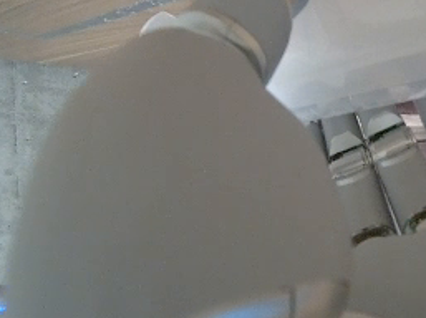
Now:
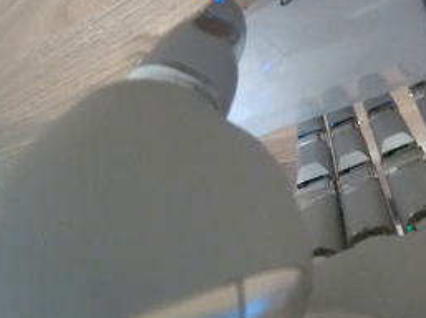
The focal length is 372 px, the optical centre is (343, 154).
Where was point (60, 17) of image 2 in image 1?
out of view
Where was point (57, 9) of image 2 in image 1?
out of view
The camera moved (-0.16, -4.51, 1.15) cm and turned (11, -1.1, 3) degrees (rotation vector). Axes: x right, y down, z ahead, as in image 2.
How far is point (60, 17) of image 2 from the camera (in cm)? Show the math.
Match in image 1: out of view, so can't triangulate
Estimated depth ~ 16.6 cm
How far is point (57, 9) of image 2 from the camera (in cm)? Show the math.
Match in image 1: out of view, so can't triangulate
Estimated depth ~ 16.0 cm
